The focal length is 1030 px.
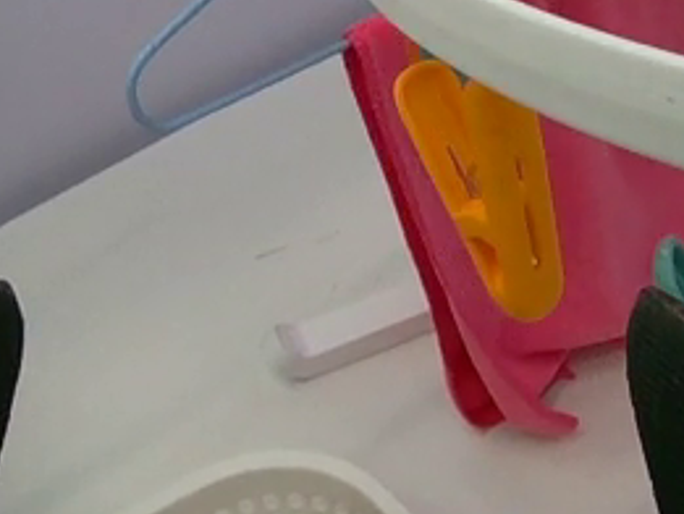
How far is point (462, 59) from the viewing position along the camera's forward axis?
19.5 centimetres

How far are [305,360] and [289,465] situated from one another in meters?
0.143

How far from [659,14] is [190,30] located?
18.33 inches

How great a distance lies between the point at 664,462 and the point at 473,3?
94mm

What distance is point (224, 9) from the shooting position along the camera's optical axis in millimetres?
866

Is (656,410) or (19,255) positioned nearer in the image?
(656,410)

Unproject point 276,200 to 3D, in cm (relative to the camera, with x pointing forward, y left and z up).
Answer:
(76.3, 4.9, 4.3)

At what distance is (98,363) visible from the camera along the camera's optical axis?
2.212 feet

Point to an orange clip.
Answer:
[488,179]

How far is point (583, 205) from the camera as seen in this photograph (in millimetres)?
504

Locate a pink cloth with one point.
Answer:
(666, 179)

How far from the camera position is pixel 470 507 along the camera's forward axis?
53.6 cm

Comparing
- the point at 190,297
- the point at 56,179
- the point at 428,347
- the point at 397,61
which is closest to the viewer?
the point at 397,61

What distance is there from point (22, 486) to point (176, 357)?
120mm

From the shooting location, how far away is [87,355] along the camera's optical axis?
0.680 m

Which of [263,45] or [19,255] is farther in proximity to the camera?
[263,45]

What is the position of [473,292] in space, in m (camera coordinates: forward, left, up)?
(0.501, -0.063, -0.017)

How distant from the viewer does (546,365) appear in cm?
55.6

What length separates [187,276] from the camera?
719 millimetres
